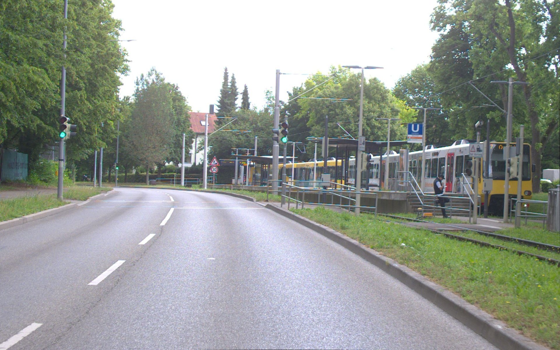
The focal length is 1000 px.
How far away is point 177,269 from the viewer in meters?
14.1

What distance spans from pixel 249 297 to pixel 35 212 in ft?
49.6

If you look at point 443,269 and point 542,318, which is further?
point 443,269

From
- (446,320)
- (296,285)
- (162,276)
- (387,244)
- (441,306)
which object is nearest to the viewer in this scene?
(446,320)

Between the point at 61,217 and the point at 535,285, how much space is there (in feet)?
58.2

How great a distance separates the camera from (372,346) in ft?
27.2

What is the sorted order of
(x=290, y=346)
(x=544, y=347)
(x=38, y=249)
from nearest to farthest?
(x=544, y=347) → (x=290, y=346) → (x=38, y=249)

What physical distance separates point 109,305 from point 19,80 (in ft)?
66.8

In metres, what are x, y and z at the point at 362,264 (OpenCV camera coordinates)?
(1.26, 1.38, 14.94)

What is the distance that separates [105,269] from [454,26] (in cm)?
6011

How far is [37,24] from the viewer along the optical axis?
3220cm

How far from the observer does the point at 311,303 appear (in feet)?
35.6

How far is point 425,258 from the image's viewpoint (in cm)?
1386

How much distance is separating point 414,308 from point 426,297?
82 cm

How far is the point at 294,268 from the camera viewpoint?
14.4 metres

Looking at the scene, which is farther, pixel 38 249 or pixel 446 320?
pixel 38 249

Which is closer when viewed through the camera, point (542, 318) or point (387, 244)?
point (542, 318)

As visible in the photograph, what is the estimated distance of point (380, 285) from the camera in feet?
40.5

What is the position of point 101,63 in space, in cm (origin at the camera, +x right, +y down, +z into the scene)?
(-926, -564, 5242)

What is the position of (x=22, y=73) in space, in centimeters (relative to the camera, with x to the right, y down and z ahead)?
(-764, -291, 2989)

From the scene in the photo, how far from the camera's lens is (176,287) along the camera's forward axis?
1221cm

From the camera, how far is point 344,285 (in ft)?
41.1

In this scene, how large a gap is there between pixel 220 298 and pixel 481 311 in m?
3.06
